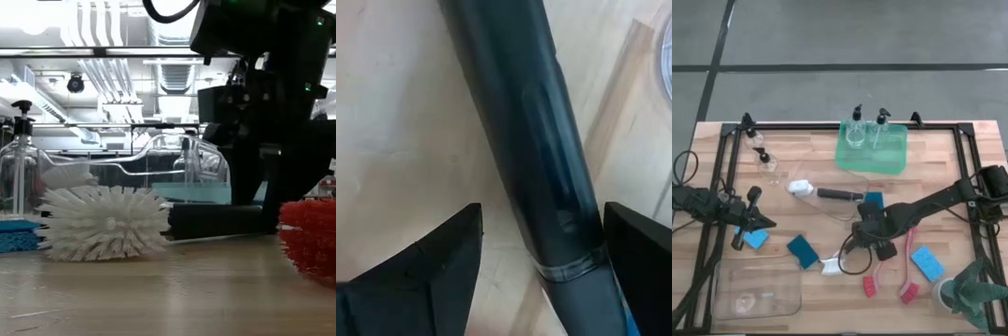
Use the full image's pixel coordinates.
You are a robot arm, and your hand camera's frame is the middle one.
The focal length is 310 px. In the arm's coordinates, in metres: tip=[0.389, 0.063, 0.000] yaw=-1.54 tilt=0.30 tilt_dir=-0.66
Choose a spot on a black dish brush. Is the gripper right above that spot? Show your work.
Black dish brush: at (541, 188)
Going straight down, the gripper lands at: (550, 220)
Gap right in the picture ≈ -0.005 m
Gap up in the picture ≈ 0.012 m
Picture right, in the arm's axes = (cos(yaw), sin(yaw)) = (cos(-1.54), sin(-1.54)) = (0.031, -1.000)
Picture up, in the arm's axes = (-sin(yaw), cos(yaw)) = (1.000, 0.031)
Move = gap right * picture right + gap up * picture up = -0.005 * (0.031, -1.000) + 0.012 * (1.000, 0.031) = (0.012, 0.005) m
Goal = tip + move = (0.389, 0.063) + (0.012, 0.005) = (0.401, 0.068) m
Length of the move = sqrt(0.012^2 + 0.005^2) = 0.013 m
Lined up (within 0.02 m)? 0.013 < 0.02, so yes
